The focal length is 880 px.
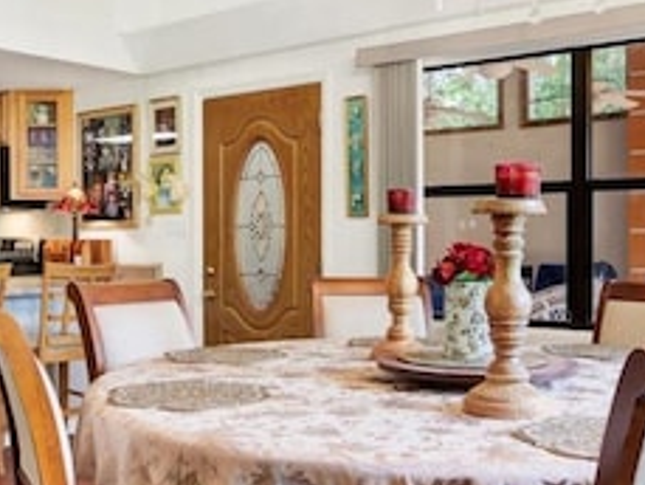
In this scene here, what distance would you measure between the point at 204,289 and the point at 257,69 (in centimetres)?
131

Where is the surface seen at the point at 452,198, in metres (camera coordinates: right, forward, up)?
(0.64, 4.37, 0.22)

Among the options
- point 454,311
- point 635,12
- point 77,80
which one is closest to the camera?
point 454,311

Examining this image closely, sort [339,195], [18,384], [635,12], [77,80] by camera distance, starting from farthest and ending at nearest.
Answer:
[77,80] → [339,195] → [635,12] → [18,384]

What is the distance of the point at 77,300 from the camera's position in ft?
8.65

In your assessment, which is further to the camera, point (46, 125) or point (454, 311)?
point (46, 125)

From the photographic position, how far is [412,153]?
4074mm

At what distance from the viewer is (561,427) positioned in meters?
1.58

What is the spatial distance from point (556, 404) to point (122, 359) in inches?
55.1

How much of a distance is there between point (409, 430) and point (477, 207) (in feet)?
1.49

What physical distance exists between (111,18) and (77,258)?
154 cm

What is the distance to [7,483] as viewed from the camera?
13.0 ft

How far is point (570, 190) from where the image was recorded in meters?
3.88

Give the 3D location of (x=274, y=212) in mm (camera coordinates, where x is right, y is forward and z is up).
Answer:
(-260, 4798, 161)

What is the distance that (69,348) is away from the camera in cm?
440

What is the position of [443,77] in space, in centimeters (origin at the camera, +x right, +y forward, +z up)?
(60, 440, 82)

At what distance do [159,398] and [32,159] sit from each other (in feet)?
14.0

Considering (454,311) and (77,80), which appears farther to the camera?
(77,80)

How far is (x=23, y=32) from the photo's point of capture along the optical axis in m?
4.61

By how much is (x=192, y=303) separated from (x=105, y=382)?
313cm

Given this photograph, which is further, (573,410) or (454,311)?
(454,311)

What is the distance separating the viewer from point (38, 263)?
607cm

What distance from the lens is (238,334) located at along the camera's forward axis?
16.3ft
